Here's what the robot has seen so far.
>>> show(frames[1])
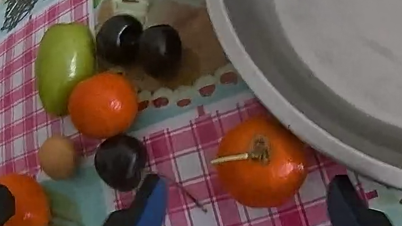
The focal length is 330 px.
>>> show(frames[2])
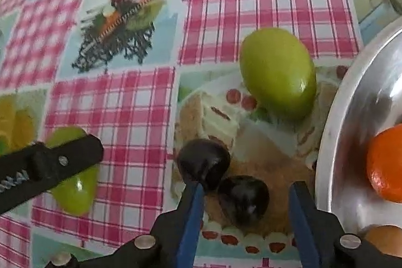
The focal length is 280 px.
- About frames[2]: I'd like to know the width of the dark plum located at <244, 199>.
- 2.7 centimeters
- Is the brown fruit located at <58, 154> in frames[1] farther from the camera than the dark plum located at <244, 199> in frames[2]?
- yes
